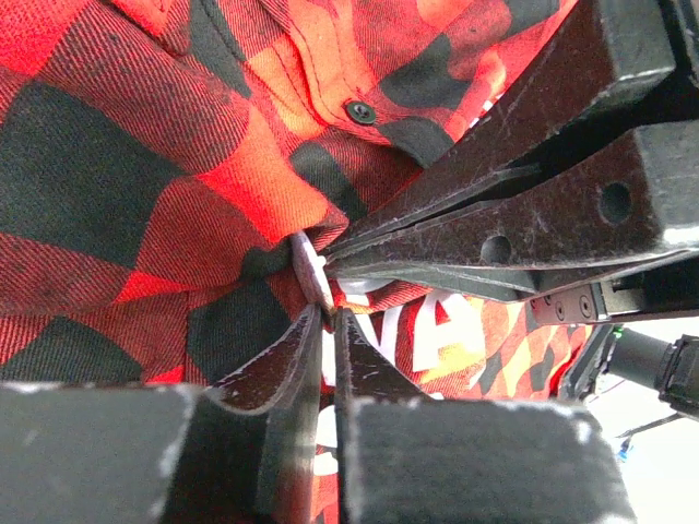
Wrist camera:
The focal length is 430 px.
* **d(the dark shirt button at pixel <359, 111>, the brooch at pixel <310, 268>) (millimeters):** 67
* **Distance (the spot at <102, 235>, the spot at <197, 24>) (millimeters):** 60
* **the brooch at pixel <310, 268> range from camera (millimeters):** 141
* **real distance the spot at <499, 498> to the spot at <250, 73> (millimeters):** 141
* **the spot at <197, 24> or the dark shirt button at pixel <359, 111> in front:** spot at <197, 24>
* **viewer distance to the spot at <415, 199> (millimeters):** 127
